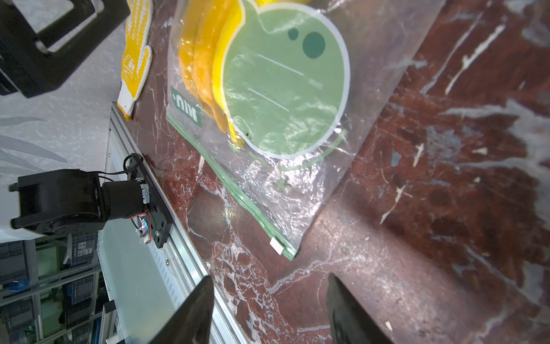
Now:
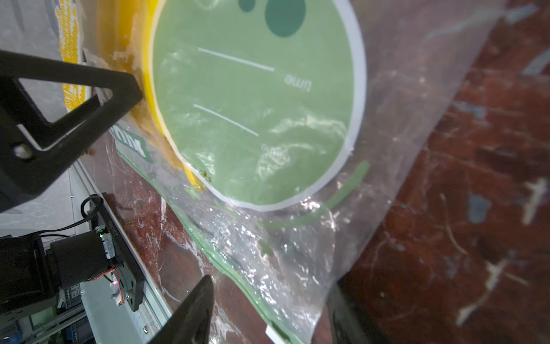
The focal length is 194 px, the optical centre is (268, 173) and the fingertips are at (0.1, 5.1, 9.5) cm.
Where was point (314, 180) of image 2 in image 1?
[317, 140]
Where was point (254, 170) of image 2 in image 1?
[282, 132]
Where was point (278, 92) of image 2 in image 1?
[303, 87]
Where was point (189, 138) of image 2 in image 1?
[240, 109]
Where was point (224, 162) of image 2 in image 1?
[262, 126]
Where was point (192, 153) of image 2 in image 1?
[241, 120]
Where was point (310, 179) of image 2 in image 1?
[314, 139]
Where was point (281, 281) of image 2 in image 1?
[286, 207]
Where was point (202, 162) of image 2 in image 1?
[247, 126]
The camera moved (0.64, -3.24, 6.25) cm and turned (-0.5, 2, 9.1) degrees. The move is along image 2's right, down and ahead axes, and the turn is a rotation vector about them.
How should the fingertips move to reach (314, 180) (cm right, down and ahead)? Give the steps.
Match in image 1: (317, 140)
Lens distortion: small
Without the rotation = (317, 140) rotated by (0.5, -2, -9.1) degrees = (304, 132)
Shift in y = 132 − 180 = -48 px
Pixels from centre = 132 − 173 = -41 px
Depth = (focal length × move down − pixels from centre × move ahead) ÷ shift = (194 × (-3.24) − (-41) × 6.25) ÷ (-48) = (-628.56 − (-256.25)) ÷ (-48) = -372.31 ÷ (-48) = 7.8 cm
Right of the camera = (x − centre x) × depth ÷ focal length = (314 − 268) × 7.8 ÷ 194 = 1.8 cm
Down from the camera = (y − centre y) × depth ÷ focal length = (180 − 173) × 7.8 ÷ 194 = 0.3 cm
Offset = (right, down, depth) − fingertips = (1.8, 0.3, 7.8) − (0.1, 5.1, 9.5) = (1.7, -4.8, -1.7) cm
Would the fingertips close on that exact spot? no
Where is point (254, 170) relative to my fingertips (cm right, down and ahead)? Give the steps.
Match in image 1: (282, 132)
Lens distortion: small, but non-square pixels can throw off triangulation
Depth ≈ 9.6 cm
Right of the camera = (x − centre x) × depth ÷ focal length = (254 − 268) × 9.6 ÷ 194 = -0.7 cm
Down from the camera = (y − centre y) × depth ÷ focal length = (170 − 173) × 9.6 ÷ 194 = -0.1 cm
Offset = (right, down, depth) − fingertips = (-0.7, -0.1, 9.6) − (0.1, 5.1, 9.5) = (-0.8, -5.2, 0.1) cm
Would the fingertips close on that exact spot? no
